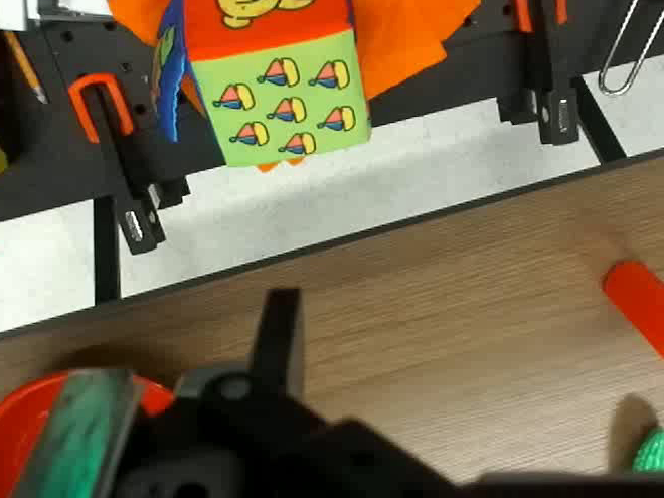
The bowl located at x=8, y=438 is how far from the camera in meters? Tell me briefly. It's roughly 0.511 meters from the lens.
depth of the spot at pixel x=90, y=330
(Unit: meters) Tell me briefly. Looks like 0.523 meters.
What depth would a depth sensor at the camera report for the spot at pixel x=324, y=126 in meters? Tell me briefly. Approximately 0.370 meters.
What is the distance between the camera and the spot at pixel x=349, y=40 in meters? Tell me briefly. About 0.338 meters from the camera.
